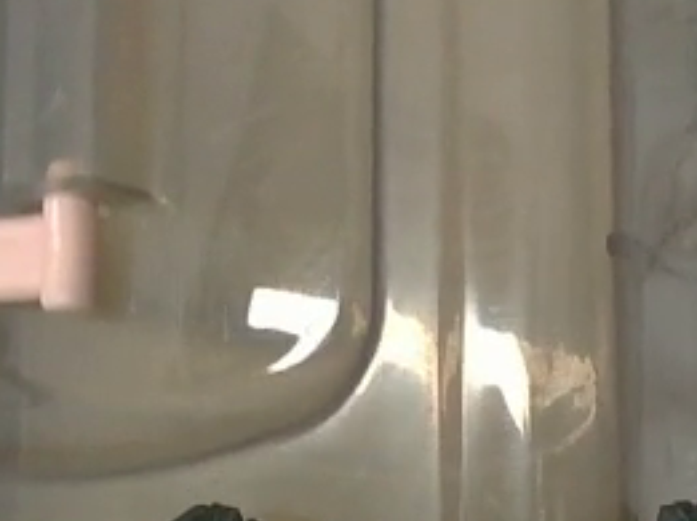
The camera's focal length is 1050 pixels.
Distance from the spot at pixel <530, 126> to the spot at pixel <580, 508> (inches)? 2.2
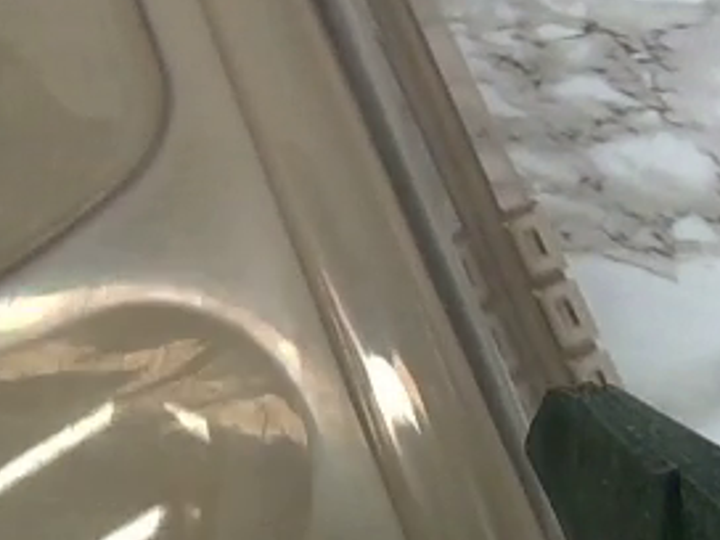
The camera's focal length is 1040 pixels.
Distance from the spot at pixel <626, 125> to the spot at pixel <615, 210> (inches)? 1.3
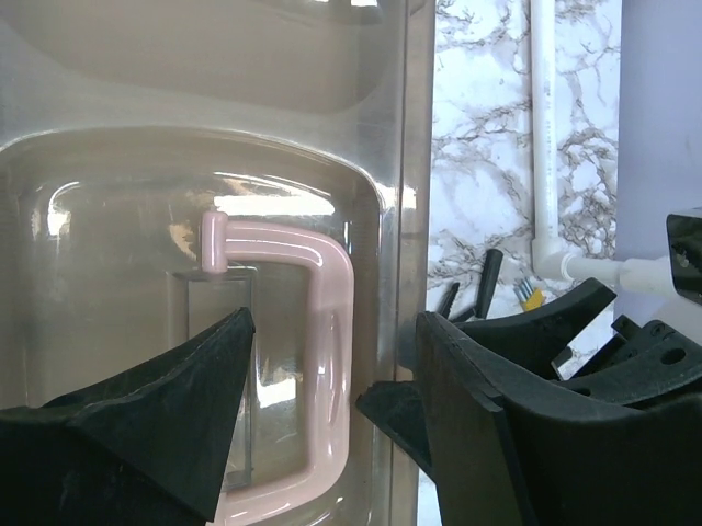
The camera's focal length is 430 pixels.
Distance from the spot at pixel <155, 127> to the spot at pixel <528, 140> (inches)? 18.1
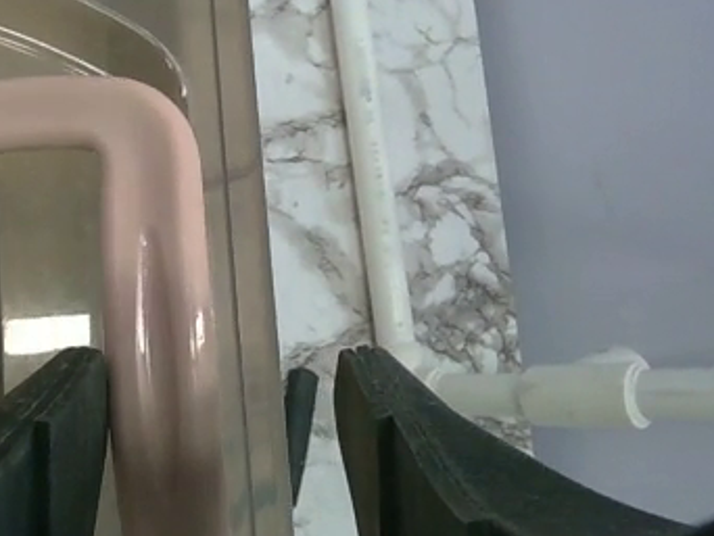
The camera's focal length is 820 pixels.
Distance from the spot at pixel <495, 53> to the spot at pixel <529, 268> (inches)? 7.4
